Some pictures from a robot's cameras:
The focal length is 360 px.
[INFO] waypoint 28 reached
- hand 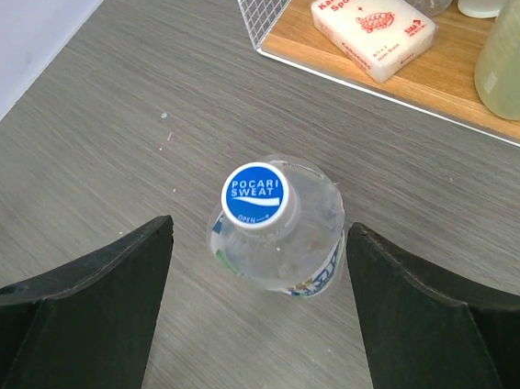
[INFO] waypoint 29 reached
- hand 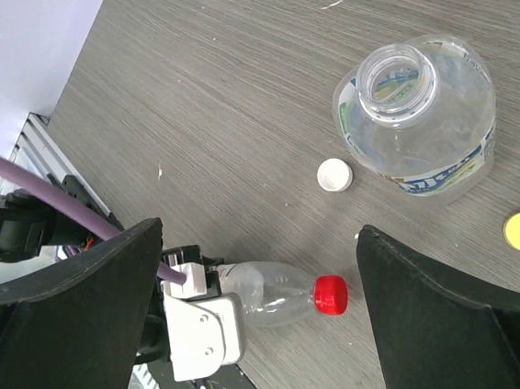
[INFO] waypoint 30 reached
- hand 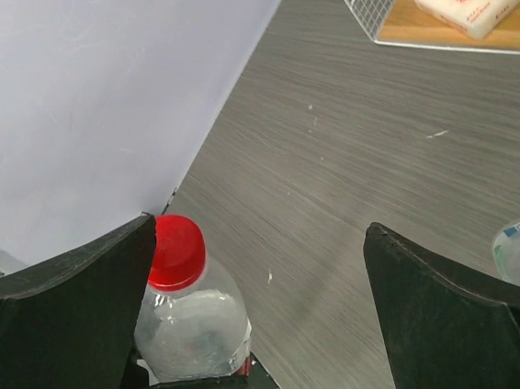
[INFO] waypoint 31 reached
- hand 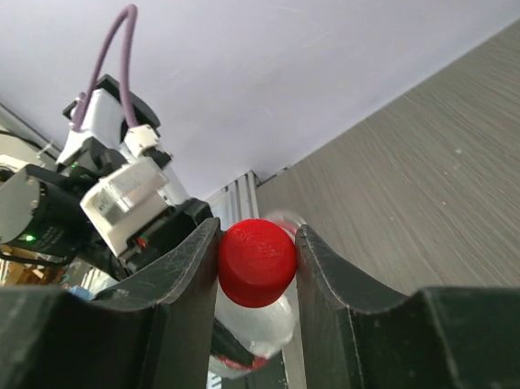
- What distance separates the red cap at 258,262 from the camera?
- 0.130 meters
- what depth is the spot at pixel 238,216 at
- 0.764 meters
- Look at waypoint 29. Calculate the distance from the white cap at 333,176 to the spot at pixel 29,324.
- 0.294 meters
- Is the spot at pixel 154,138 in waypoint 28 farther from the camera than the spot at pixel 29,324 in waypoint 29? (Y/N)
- Y
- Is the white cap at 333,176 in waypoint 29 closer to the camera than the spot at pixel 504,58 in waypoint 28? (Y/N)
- N
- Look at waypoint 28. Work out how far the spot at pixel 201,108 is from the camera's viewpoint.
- 0.410 meters
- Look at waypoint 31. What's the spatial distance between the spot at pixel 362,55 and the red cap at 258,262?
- 0.689 meters
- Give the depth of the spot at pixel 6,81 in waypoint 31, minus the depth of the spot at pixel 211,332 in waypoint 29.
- 0.454 meters
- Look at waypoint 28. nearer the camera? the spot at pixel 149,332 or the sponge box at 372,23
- The spot at pixel 149,332
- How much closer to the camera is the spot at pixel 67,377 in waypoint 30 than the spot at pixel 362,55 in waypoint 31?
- 0.626 meters
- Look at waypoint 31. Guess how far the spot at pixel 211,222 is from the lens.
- 0.139 meters
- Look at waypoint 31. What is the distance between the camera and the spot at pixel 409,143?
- 0.600 meters
